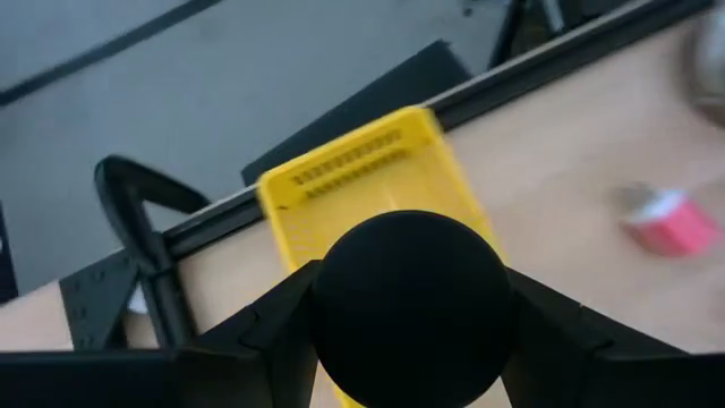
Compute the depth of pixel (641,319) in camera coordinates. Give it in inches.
9.3 inches
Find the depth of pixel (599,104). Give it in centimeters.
26.7 centimeters
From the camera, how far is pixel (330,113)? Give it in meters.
0.686 meters
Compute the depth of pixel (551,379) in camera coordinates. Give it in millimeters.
69 millimeters
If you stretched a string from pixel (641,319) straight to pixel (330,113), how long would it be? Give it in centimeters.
57.0 centimeters
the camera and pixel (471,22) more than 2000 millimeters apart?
no
